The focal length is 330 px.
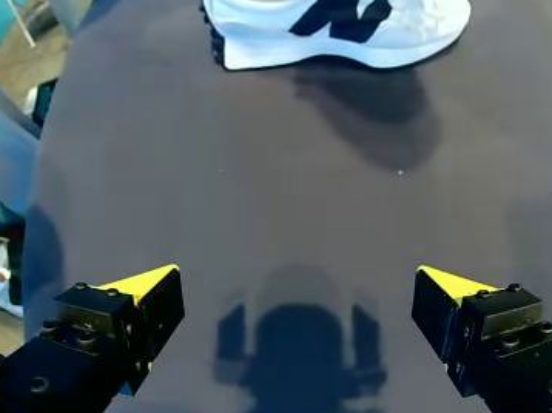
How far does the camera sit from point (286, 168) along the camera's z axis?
0.929 ft

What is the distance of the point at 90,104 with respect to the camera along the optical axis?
32.2 centimetres

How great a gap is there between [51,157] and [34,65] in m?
1.725

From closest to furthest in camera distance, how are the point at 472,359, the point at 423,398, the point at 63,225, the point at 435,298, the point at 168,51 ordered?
the point at 472,359
the point at 435,298
the point at 423,398
the point at 63,225
the point at 168,51

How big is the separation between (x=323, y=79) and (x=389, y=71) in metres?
0.072

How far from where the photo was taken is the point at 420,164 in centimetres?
27.4

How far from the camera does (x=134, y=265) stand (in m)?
0.271

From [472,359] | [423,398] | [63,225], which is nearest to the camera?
[472,359]

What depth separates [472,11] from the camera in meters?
0.317

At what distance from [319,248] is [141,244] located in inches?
6.20

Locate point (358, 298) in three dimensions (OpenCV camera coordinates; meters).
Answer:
(0.065, 0.076, 0.251)

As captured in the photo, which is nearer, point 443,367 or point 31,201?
point 443,367

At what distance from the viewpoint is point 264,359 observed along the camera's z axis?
0.802 feet

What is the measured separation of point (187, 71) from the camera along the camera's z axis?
12.60 inches

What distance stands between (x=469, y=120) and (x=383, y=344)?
230 millimetres

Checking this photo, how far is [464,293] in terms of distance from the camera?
0.279 feet

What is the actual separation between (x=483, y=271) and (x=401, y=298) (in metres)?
0.081

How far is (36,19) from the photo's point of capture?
4.870ft

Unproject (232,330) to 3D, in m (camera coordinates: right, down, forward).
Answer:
(-0.037, 0.103, 0.252)

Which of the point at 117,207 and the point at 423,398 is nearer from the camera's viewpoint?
the point at 423,398

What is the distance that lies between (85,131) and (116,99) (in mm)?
51

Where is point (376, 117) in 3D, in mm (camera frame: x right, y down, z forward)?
(96, -82, 288)

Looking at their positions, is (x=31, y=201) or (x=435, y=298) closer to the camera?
(x=435, y=298)
